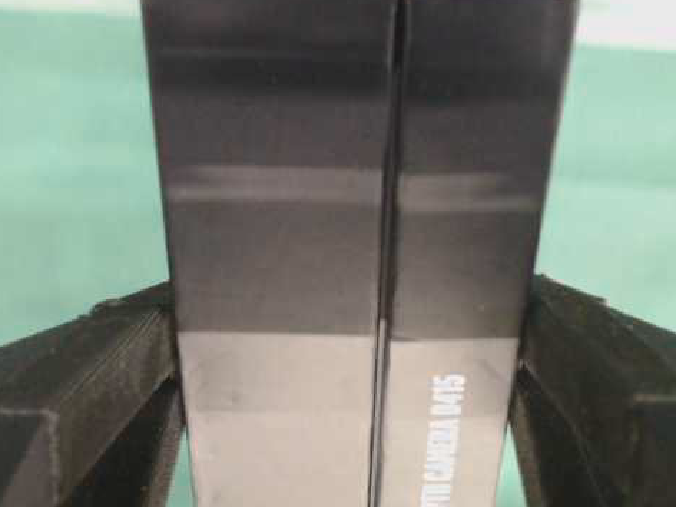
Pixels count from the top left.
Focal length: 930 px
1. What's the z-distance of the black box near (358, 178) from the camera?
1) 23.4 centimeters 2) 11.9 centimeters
2
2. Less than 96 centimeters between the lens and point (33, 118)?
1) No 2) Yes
2
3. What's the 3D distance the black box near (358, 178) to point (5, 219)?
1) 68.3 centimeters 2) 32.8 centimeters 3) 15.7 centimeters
2
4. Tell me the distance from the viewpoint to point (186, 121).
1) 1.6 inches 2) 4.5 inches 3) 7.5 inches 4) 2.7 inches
2
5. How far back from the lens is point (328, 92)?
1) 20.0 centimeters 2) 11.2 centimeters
2
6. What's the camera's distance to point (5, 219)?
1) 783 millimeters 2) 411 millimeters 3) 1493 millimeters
2
